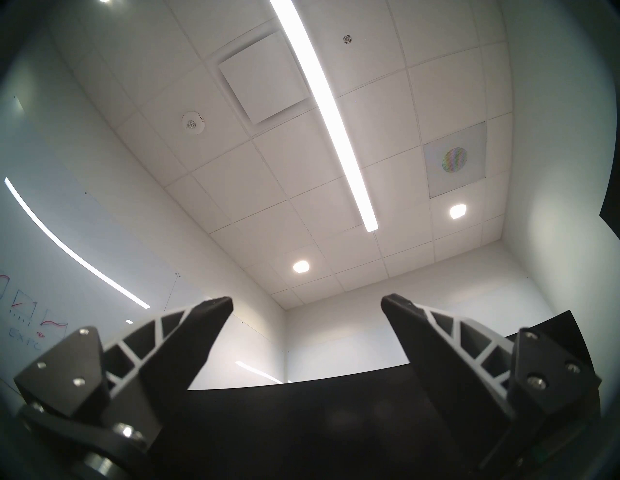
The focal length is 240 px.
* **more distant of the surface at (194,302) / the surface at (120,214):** surface at (194,302)
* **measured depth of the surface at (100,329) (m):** 1.1
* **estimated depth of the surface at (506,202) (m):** 2.3
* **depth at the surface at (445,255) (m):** 2.8
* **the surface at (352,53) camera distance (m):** 1.4
